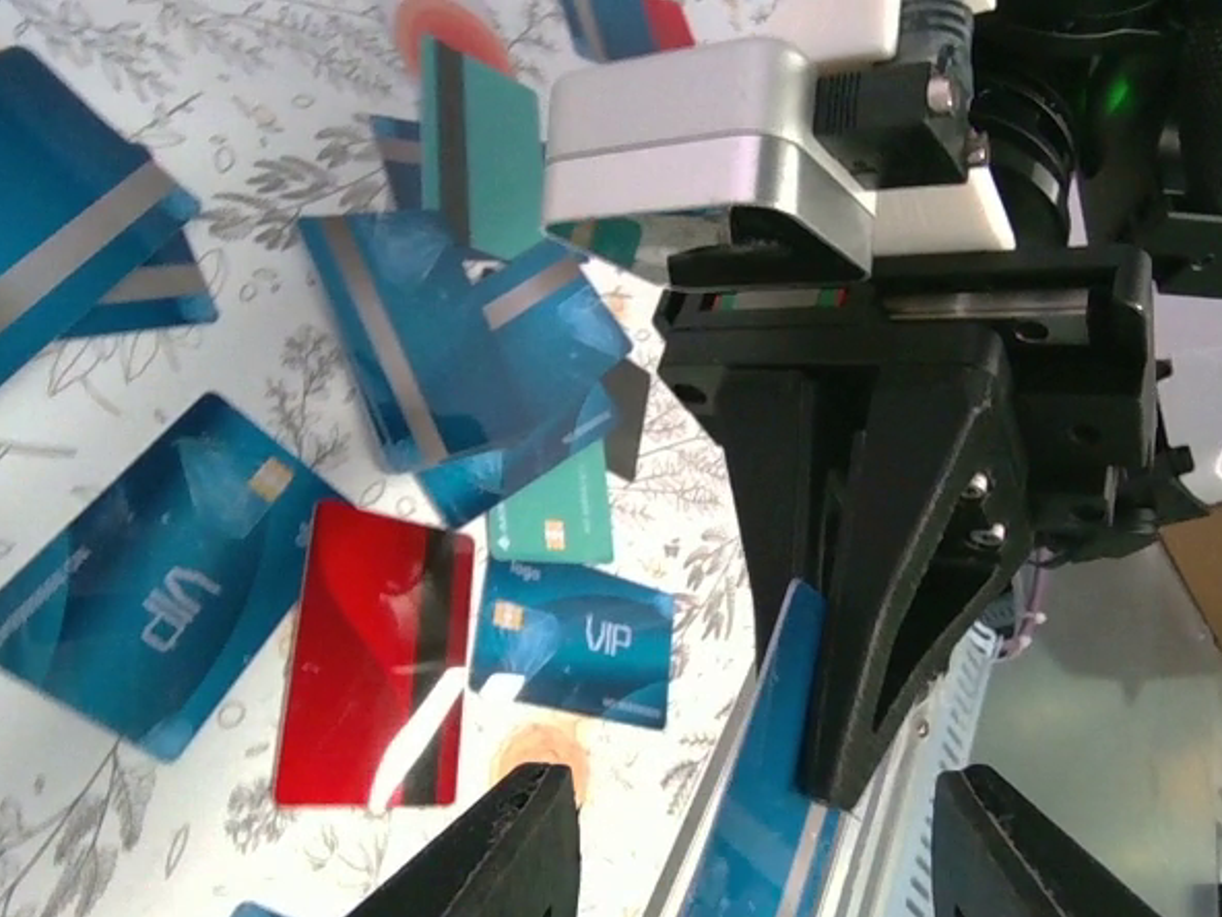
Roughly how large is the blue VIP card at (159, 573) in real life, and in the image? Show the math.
True size ≈ 8.4 cm
Edges: (61, 703), (265, 435)
Apparent size = √((265 − 61)² + (703 − 435)²) = 337 px
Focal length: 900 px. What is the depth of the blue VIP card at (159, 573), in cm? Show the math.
Depth = focal length × true size / apparent size = 900 × 8.4 / 337 = 22.4 cm
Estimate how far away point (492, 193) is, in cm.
34.2
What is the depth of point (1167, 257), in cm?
22.5
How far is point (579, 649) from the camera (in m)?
0.32
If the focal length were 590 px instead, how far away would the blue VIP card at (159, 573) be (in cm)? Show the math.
Depth = focal length × true size / apparent size = 590 × 8.4 / 337 = 14.7 cm
